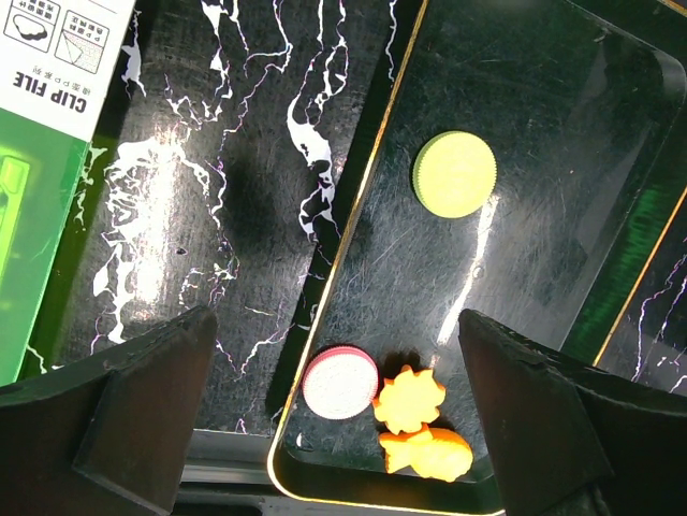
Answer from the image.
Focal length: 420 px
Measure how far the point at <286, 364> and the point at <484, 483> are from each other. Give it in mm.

173

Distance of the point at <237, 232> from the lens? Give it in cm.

21.6

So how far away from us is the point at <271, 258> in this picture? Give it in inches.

8.8

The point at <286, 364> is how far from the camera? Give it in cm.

24.4

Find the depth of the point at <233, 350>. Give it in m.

0.235

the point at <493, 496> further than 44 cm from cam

No.

